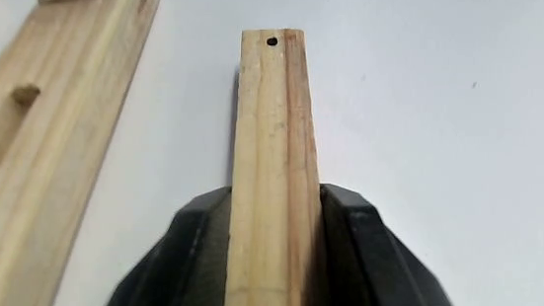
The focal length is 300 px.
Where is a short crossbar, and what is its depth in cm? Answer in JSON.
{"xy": [271, 115], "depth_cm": 10.6}
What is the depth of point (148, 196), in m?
0.11
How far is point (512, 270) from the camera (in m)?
0.10
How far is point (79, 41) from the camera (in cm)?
11.7
